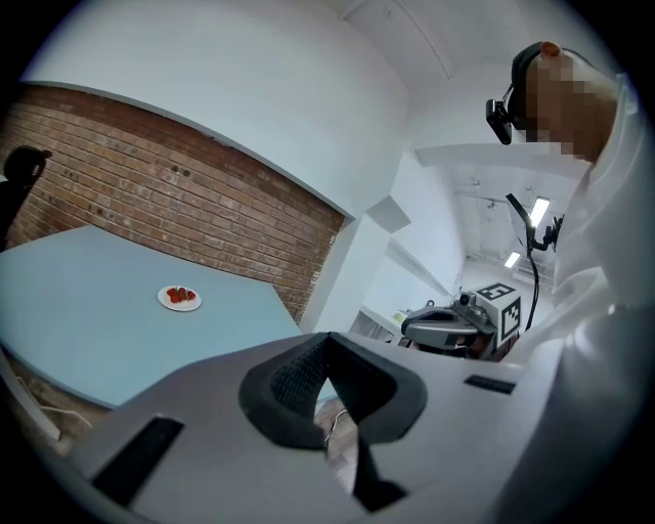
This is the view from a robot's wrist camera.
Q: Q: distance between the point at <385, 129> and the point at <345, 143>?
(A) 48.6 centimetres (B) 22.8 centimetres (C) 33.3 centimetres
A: A
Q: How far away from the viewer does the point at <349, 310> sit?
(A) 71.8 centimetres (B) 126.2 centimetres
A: B
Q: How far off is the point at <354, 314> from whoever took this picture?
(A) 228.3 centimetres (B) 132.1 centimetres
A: B
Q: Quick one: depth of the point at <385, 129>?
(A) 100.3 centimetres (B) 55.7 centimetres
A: A
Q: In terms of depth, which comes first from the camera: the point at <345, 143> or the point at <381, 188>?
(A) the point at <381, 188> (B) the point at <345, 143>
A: B
